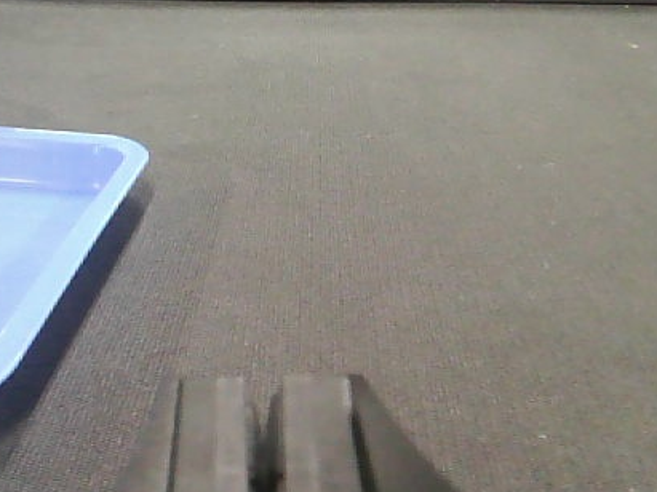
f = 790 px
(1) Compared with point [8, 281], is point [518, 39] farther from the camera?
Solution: Yes.
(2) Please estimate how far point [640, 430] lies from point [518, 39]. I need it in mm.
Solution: It's about 555 mm.
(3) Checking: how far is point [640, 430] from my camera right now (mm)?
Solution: The depth is 310 mm.
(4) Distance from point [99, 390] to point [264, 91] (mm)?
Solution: About 384 mm, straight-line.
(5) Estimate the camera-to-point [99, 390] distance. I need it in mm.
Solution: That's 310 mm.
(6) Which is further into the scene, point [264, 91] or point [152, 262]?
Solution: Point [264, 91] is the more distant one.
